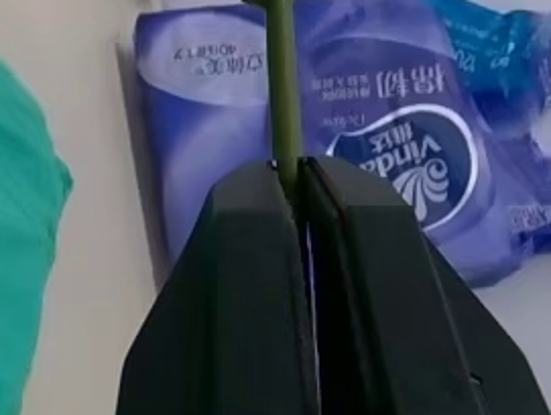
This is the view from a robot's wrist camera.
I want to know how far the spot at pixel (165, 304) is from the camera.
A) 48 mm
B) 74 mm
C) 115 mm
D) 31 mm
B) 74 mm
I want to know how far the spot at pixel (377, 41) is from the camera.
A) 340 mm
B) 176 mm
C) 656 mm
C) 656 mm
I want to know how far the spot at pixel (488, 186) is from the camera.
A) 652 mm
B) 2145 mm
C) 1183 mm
A) 652 mm
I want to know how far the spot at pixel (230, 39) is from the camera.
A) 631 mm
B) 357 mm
A) 631 mm
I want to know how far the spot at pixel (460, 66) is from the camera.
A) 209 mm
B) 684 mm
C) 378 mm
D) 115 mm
B) 684 mm
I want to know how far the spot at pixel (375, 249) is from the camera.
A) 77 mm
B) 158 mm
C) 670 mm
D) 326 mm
A) 77 mm
